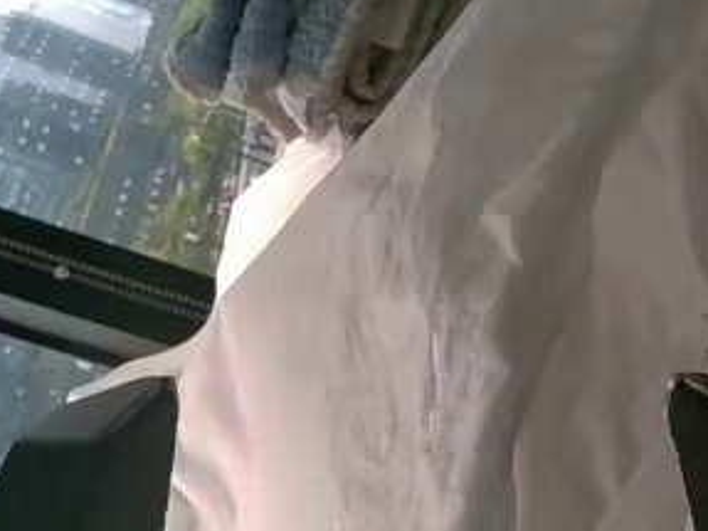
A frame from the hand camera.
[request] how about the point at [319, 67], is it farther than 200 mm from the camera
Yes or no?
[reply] yes
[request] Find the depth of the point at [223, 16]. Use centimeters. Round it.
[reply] 43 cm
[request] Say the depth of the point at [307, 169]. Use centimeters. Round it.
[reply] 45 cm
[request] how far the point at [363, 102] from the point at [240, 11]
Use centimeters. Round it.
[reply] 7 cm
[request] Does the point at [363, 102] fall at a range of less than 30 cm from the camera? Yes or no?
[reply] no
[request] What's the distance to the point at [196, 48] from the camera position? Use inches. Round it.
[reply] 17 in
